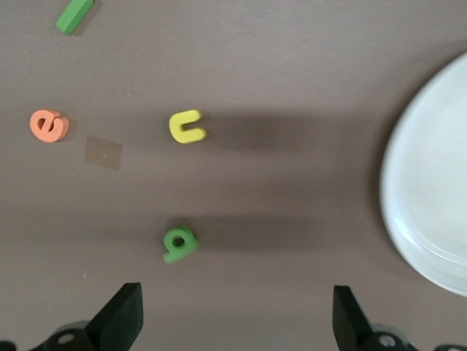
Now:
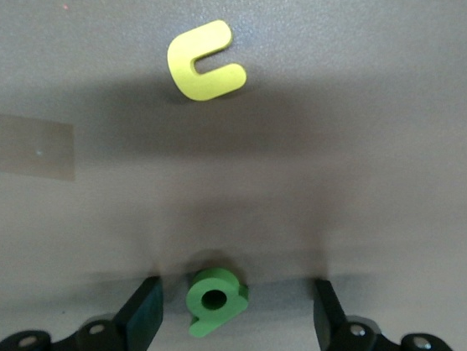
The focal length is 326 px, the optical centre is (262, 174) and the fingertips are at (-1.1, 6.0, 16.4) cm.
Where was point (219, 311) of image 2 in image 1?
[180, 249]
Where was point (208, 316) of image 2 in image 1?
[174, 251]
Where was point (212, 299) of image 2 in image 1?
[177, 241]
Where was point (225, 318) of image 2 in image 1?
[183, 254]
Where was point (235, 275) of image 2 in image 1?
[191, 231]
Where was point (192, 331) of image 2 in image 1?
[165, 258]
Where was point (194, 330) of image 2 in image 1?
[166, 258]
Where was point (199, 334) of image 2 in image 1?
[168, 261]
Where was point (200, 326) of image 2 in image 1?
[169, 256]
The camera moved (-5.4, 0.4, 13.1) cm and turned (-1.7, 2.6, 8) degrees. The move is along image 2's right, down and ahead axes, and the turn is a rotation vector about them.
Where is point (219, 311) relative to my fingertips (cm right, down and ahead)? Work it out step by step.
Match in image 1: (180, 249)
Lens distortion: small
With the camera's turn undone = (180, 249) rotated by (1.7, -2.6, -8) degrees = (175, 251)
Shift in y = 251 - 311 = -60 px
Pixels from centre = 251 - 174 = 77 px
Depth = (focal length * move down - pixels from centre * move ahead) / shift = (326 * 0.4 - 77 * 13.1) / (-60) = (130.4 - 1008.7) / (-60) = -878.3 / (-60) = 14.6 cm
Right of the camera = (x - centre x) * depth / focal length = (219 - 262) * 14.6 / 326 = -1.9 cm
Down from the camera = (y - centre y) * depth / focal length = (311 - 174) * 14.6 / 326 = 6.1 cm
Offset = (right, down, depth) - fingertips = (-1.9, 6.1, 14.6) - (-1.1, 6.0, 16.4) = (-0.8, 0.1, -1.8) cm
Between the fingers? yes
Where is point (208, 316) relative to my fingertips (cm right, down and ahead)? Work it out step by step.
Match in image 1: (174, 251)
Lens distortion: small
With the camera's turn undone = (174, 251) rotated by (1.7, -2.6, -8) degrees = (170, 254)
Shift in y = 254 - 316 = -62 px
Pixels from centre = 254 - 174 = 80 px
Depth = (focal length * move down - pixels from centre * move ahead) / shift = (326 * 0.4 - 80 * 13.1) / (-62) = (130.4 - 1048) / (-62) = -917.6 / (-62) = 14.8 cm
Right of the camera = (x - centre x) * depth / focal length = (208 - 262) * 14.8 / 326 = -2.5 cm
Down from the camera = (y - centre y) * depth / focal length = (316 - 174) * 14.8 / 326 = 6.4 cm
Offset = (right, down, depth) - fingertips = (-2.5, 6.4, 14.8) - (-1.1, 6.0, 16.4) = (-1.4, 0.4, -1.6) cm
Between the fingers? yes
